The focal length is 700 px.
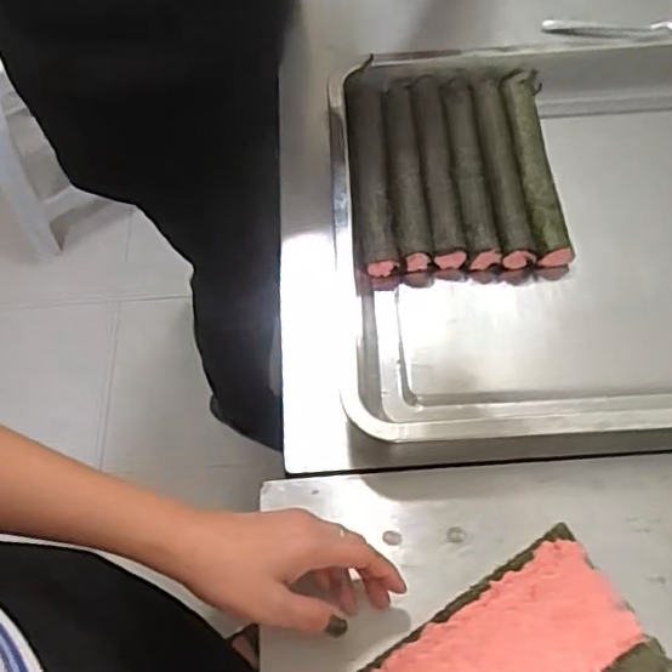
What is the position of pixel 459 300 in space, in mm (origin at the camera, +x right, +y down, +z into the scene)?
(115, -33, 650)

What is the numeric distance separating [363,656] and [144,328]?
119.9 cm

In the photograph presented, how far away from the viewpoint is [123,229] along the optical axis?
1551mm

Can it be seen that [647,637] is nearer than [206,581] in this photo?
No

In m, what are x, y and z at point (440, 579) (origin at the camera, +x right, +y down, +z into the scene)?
(0.072, 0.166, 0.477)

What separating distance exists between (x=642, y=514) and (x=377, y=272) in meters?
0.27

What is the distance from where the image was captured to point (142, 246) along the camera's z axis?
60.19 inches

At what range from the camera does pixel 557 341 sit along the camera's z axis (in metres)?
0.64

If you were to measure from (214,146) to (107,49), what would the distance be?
0.14 metres

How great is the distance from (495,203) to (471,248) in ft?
0.16

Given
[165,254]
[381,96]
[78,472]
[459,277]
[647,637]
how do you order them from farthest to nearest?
[165,254] → [381,96] → [459,277] → [647,637] → [78,472]

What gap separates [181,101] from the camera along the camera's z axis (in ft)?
2.19

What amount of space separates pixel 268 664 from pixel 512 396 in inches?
10.28

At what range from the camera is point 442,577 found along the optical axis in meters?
0.48

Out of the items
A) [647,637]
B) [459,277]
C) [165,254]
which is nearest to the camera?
[647,637]

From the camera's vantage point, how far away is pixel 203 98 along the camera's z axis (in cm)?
66.7

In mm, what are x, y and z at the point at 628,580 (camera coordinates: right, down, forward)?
(197, 165, 469)

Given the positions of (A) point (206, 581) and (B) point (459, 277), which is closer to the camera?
(A) point (206, 581)

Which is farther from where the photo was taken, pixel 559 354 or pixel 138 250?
pixel 138 250

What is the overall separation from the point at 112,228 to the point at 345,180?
1098 mm

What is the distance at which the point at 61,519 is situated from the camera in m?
0.37

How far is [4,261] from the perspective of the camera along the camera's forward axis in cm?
162.4

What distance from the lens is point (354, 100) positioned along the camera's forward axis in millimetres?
663
